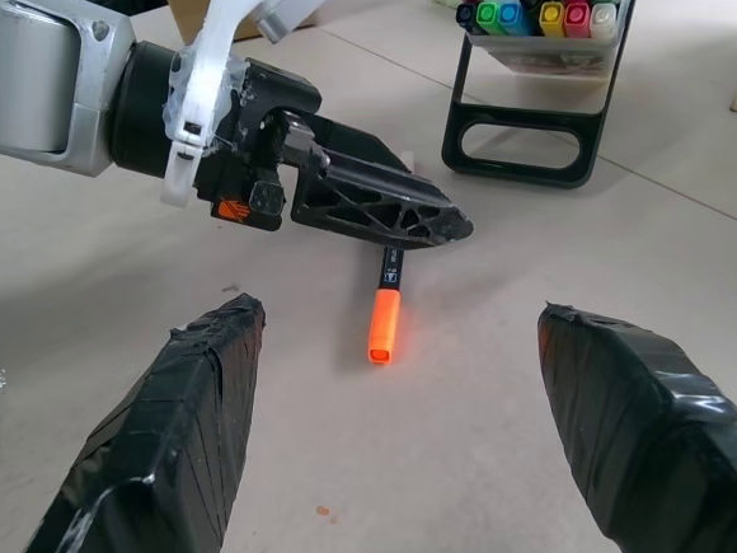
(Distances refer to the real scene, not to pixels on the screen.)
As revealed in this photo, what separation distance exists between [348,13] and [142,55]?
1.318ft

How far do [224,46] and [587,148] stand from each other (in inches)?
6.92

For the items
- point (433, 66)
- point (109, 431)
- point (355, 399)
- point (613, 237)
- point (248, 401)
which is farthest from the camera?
point (433, 66)

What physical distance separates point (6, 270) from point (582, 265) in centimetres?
31.6

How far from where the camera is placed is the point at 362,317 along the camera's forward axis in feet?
0.720

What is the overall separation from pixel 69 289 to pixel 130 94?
14.3 cm

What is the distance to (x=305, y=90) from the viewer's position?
19.0 centimetres

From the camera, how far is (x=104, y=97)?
0.164 metres

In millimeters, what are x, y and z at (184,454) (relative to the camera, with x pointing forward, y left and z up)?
(59, 22, -22)

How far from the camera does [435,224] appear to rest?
7.92 inches

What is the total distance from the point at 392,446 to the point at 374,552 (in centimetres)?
3.5

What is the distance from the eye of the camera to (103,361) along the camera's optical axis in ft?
0.734

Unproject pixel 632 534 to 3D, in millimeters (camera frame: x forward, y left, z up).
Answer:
(70, -37, -36)

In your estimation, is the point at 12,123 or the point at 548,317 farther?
the point at 12,123

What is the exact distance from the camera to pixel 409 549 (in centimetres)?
15.0

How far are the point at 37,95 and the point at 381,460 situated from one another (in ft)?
0.541

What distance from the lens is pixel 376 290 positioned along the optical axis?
21.1 cm

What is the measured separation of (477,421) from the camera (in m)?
0.178

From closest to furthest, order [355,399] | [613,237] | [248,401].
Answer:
1. [248,401]
2. [355,399]
3. [613,237]

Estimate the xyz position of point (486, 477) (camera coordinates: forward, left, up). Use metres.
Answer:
(0.163, -0.038, -0.065)

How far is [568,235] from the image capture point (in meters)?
0.240

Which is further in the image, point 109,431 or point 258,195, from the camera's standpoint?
point 258,195
